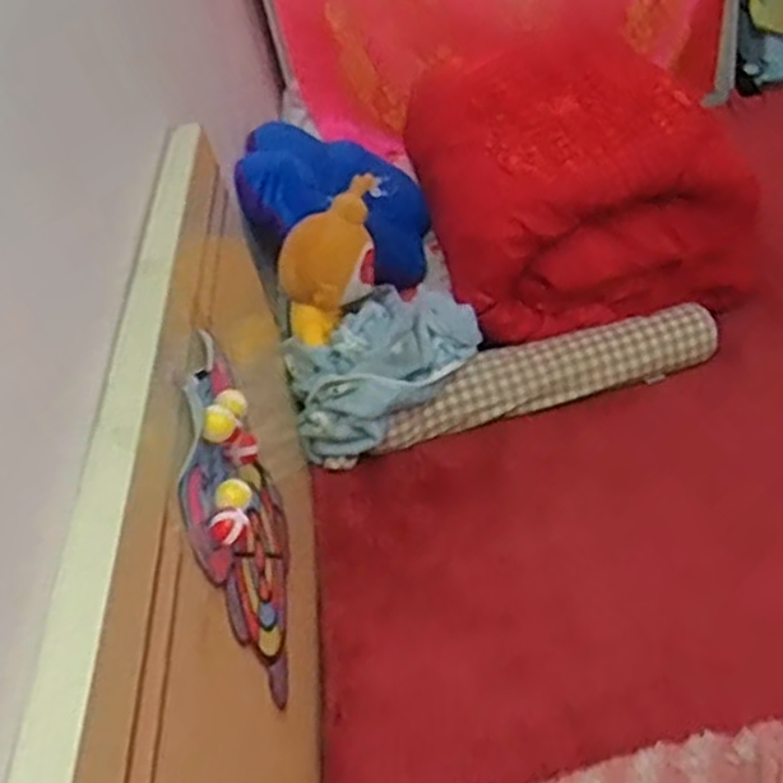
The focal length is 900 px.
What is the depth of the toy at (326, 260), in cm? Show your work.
Edge pixels: (373, 174), (309, 345)
True size ≈ 25.6 cm
Apparent size = √((373 - 309)² + (345 - 174)²) = 183 px
Depth = focal length · true size / apparent size = 900 · 25.6 / 183 = 125.9 cm
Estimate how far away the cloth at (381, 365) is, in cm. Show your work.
Edge pixels: (297, 414), (477, 319)
True size ≈ 28.8 cm
Apparent size = √((477 - 297)² + (414 - 319)²) = 204 px
Depth = focal length · true size / apparent size = 900 · 28.8 / 204 = 127.1 cm
